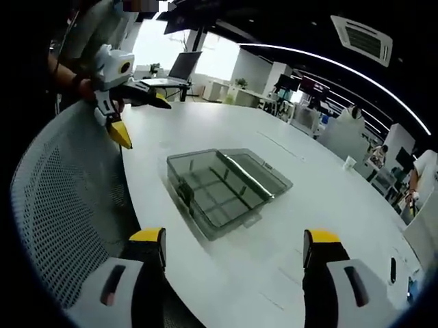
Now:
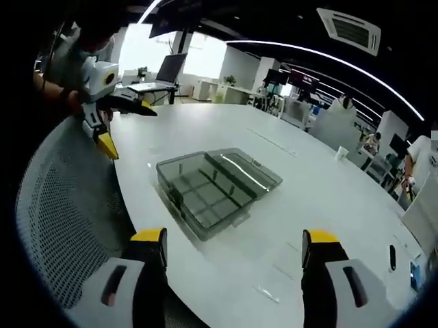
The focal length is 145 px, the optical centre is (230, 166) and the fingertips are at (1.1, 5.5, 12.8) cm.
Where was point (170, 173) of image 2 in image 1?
[180, 168]
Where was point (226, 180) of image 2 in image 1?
[237, 180]
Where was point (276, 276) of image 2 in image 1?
[282, 281]
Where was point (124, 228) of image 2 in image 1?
[128, 222]
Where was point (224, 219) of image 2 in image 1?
[234, 220]
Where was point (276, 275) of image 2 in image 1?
[282, 280]
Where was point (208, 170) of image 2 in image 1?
[219, 168]
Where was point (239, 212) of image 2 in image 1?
[250, 214]
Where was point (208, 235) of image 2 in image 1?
[217, 234]
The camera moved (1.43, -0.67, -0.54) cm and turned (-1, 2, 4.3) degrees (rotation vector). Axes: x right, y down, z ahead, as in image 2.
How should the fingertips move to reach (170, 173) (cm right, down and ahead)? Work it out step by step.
Match in image 1: (180, 168)
Lens distortion: small
Without the rotation = (180, 168) rotated by (1, -2, -4.3) degrees = (174, 169)
Shift in x = 174 − 170 = 4 px, too small to triangulate
Depth by eye ≈ 28.0 cm
Right of the camera ≈ -12.6 cm
Down from the camera ≈ 1.6 cm
From the fingertips = (right, down, depth) − fingertips = (-12.6, 1.6, 28.0) − (1.1, 5.5, 12.8) = (-13.7, -3.9, 15.2) cm
Between the fingers? no
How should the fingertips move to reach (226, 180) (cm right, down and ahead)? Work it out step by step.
Match in image 1: (237, 180)
Lens distortion: small
Without the rotation = (237, 180) rotated by (1, -2, -4.3) degrees = (233, 177)
Shift in x = 233 − 226 = 7 px, too small to triangulate
Depth by eye ≈ 29.3 cm
Right of the camera ≈ -0.9 cm
Down from the camera ≈ 3.0 cm
From the fingertips = (right, down, depth) − fingertips = (-0.9, 3.0, 29.3) − (1.1, 5.5, 12.8) = (-2.0, -2.5, 16.5) cm
Between the fingers? no
